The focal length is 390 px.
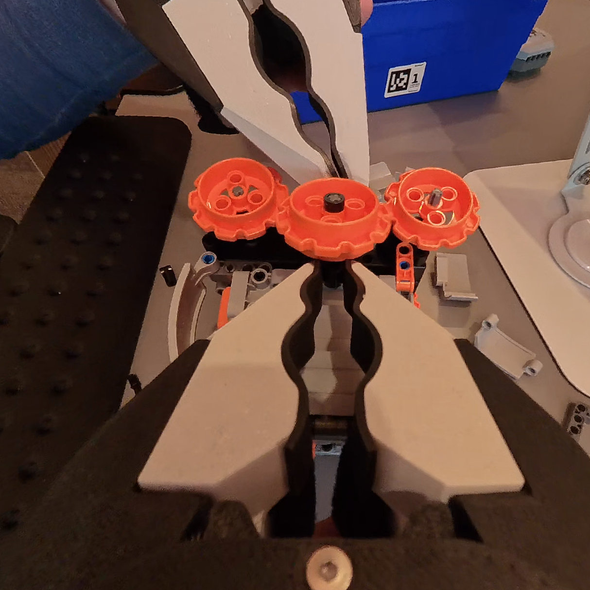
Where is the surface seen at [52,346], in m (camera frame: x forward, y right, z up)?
(0.246, -0.140, -0.031)

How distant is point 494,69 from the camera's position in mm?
402

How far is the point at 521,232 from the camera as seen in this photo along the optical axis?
0.306 m

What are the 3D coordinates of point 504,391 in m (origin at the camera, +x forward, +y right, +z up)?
(0.076, 0.044, -0.020)

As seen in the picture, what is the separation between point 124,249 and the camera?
289mm

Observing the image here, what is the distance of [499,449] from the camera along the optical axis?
65 mm

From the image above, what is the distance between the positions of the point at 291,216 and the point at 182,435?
3.17 inches

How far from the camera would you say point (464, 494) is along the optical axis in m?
0.060

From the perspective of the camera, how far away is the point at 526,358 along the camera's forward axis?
24.5 cm

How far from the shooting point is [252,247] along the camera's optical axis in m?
0.168

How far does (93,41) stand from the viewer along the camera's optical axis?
26.2cm

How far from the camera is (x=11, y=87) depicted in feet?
0.952

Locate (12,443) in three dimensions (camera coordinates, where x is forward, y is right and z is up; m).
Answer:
(0.215, -0.142, -0.077)
